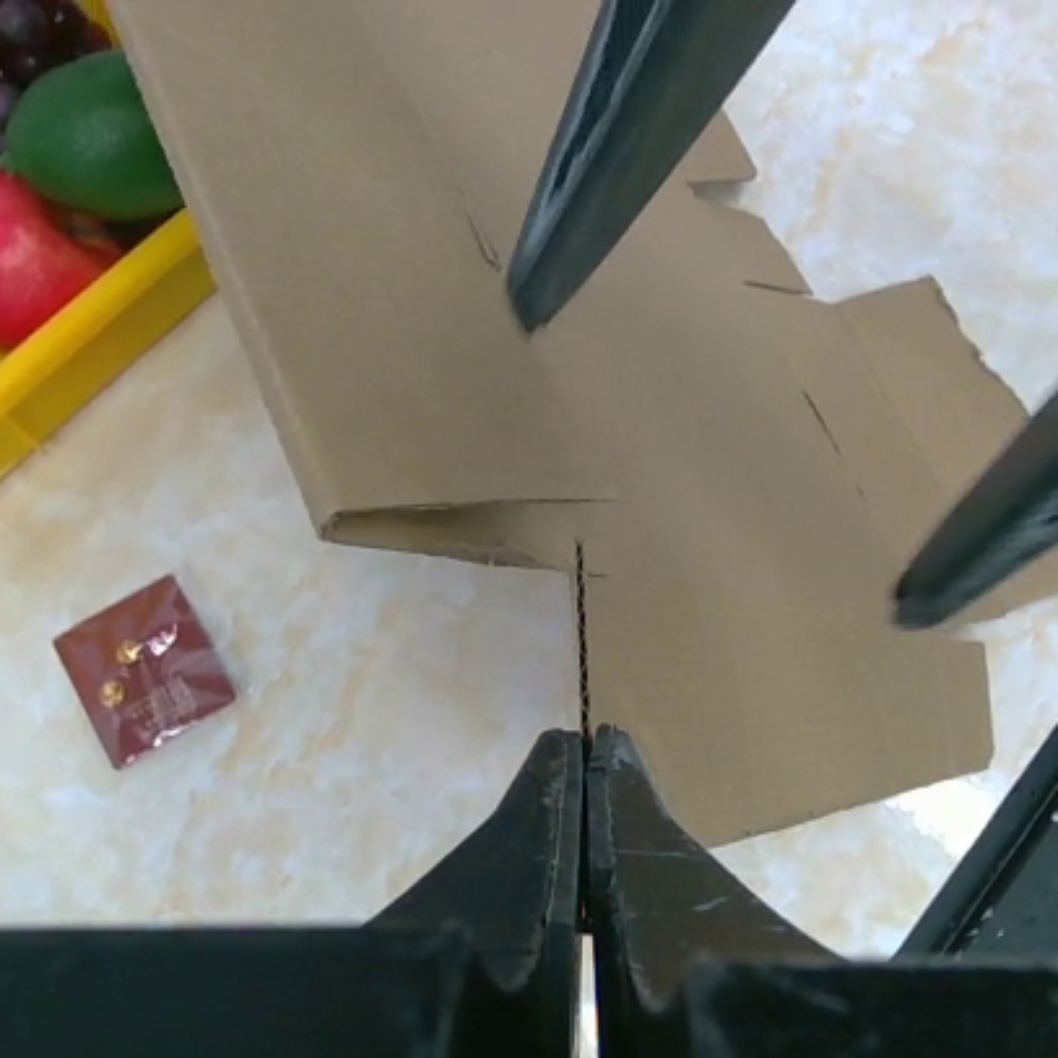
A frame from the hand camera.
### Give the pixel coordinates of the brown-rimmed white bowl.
no brown-rimmed white bowl in this image

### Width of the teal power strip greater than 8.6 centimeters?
not in frame

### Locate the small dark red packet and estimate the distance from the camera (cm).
(141, 669), 44.4 centimeters

